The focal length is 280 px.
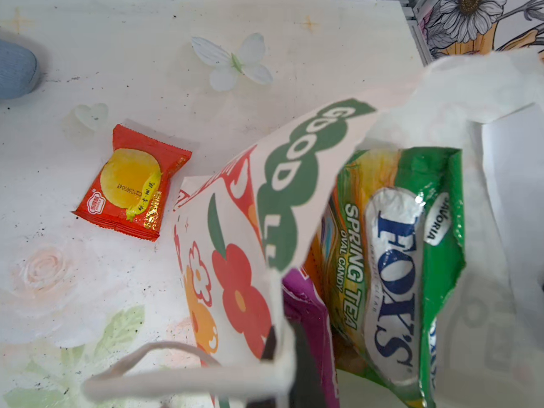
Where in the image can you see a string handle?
(179, 377)

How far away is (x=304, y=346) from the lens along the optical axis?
0.09 metres

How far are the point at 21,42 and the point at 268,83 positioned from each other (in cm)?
29.0

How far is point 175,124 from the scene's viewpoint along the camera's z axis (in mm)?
348

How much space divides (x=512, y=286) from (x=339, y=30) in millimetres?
419

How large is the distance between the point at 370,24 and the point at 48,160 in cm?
50.1

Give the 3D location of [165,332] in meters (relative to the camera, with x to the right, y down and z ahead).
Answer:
(-0.107, 0.121, 0.303)

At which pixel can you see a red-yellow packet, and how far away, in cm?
(132,187), 30.2 cm

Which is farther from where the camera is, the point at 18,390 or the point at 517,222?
the point at 18,390

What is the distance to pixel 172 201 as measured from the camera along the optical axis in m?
0.33

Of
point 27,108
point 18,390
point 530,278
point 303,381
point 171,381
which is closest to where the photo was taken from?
point 303,381

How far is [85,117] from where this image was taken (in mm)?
326

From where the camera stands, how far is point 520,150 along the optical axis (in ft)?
0.50

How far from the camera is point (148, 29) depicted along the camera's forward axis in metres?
0.36

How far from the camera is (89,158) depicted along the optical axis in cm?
31.9

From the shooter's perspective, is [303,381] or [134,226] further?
[134,226]

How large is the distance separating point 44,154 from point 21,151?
0.068ft

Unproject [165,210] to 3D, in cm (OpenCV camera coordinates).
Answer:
(-12.0, 0.6, 32.6)

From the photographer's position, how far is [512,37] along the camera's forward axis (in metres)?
0.41
